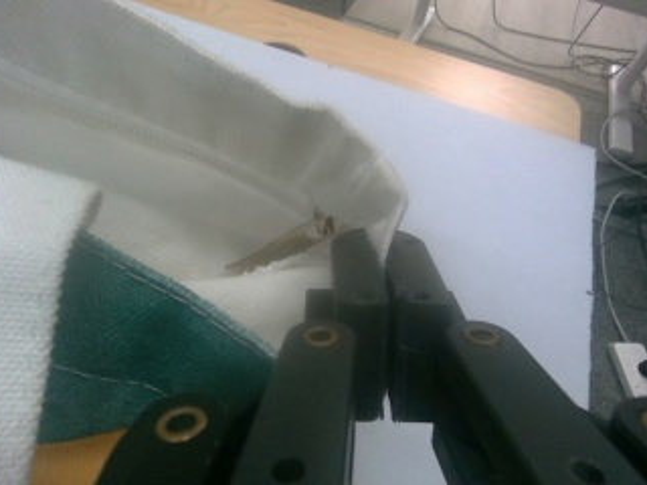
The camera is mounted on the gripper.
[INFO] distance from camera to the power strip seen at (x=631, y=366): 93.2 centimeters.
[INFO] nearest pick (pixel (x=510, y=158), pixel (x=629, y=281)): Pixel (x=510, y=158).
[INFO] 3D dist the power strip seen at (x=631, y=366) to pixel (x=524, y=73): 102.2 centimeters.
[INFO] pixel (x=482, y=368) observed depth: 6.2 centimeters.
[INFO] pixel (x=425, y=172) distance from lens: 27.1 centimeters.
